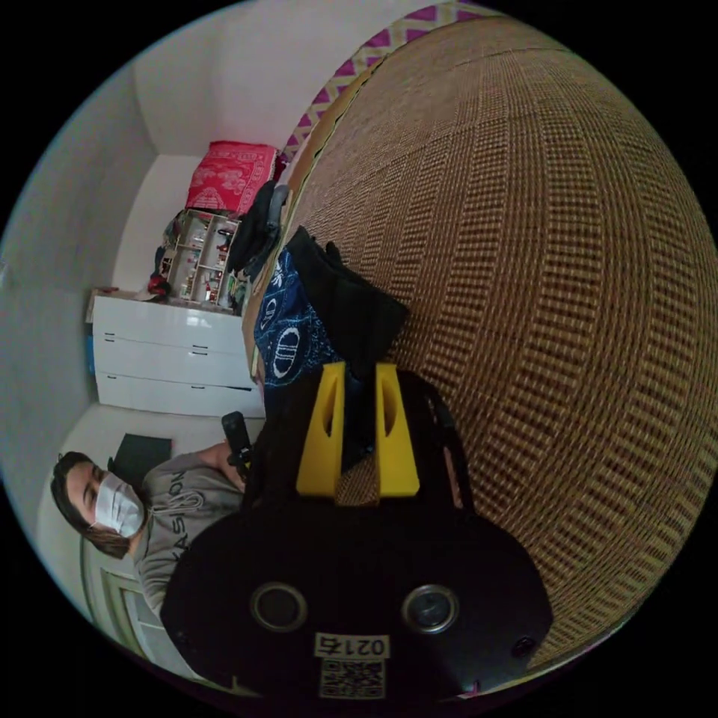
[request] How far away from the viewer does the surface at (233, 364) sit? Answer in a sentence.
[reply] The surface at (233, 364) lies at roughly 2.75 m from the camera.
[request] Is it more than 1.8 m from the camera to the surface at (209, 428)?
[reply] yes
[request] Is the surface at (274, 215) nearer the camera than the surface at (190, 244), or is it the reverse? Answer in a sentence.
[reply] In the comparison between the surface at (274, 215) and the surface at (190, 244), the closer to the camera is the surface at (274, 215).
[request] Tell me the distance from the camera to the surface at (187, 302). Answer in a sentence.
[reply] Measured from the camera, the surface at (187, 302) is 2.45 m away.
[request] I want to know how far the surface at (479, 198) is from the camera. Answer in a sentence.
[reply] Measured from the camera, the surface at (479, 198) is 0.14 m away.
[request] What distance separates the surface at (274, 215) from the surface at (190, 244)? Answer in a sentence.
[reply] The straight-line distance between the surface at (274, 215) and the surface at (190, 244) is 3.01 m.
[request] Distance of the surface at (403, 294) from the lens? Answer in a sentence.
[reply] The depth of the surface at (403, 294) is 0.21 m.
